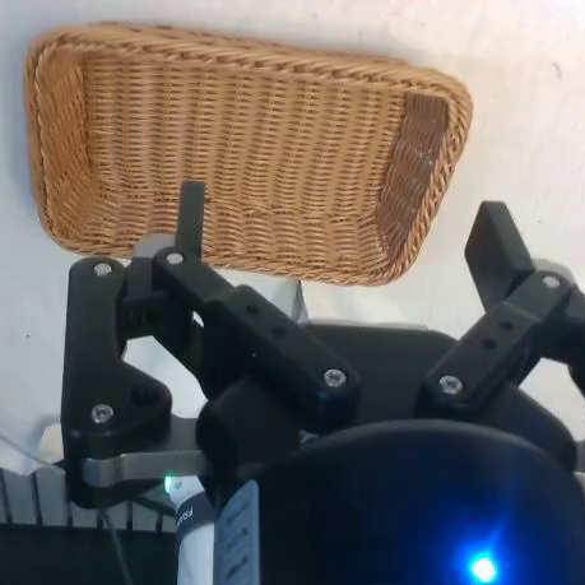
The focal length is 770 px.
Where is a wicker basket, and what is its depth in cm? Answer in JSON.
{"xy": [324, 153], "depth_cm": 60.3}
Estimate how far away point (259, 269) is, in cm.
62.3
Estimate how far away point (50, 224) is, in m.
0.595
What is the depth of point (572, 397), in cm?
82.3
